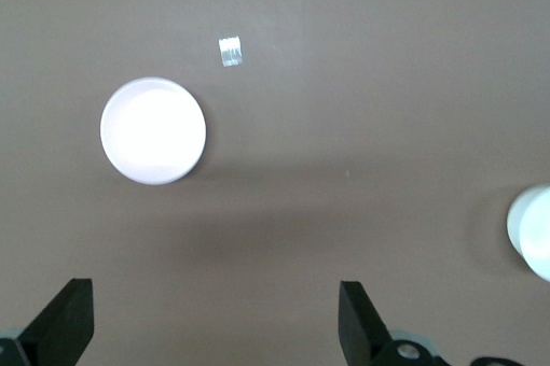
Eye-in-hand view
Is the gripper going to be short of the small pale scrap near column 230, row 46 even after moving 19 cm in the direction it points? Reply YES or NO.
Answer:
YES
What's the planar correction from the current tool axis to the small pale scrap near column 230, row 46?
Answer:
left: 0.7 cm / up: 13.5 cm
